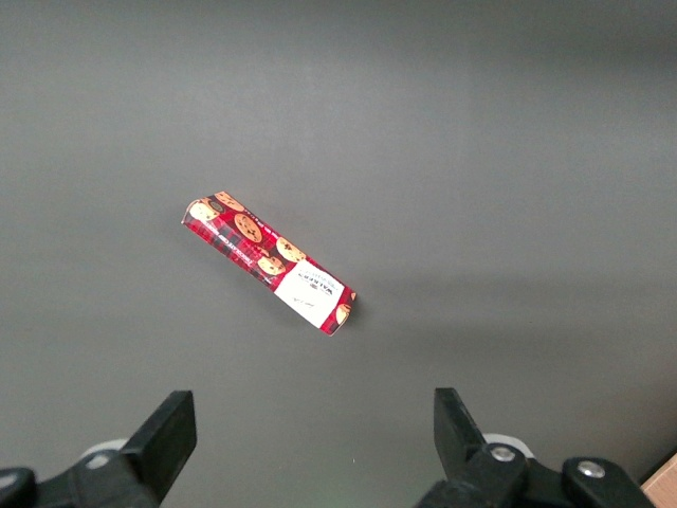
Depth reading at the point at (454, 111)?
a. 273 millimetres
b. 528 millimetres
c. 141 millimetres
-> b
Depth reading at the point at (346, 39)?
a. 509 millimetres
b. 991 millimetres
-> a
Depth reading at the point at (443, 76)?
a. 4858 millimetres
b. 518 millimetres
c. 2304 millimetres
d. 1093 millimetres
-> b
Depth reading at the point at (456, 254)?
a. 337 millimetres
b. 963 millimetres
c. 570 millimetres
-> c
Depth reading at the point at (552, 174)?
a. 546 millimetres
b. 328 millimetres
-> a
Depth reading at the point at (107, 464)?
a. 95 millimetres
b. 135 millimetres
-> a
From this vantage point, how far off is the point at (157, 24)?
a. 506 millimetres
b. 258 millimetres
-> a
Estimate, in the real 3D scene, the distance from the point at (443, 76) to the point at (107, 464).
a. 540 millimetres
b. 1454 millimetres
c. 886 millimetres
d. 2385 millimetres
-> a
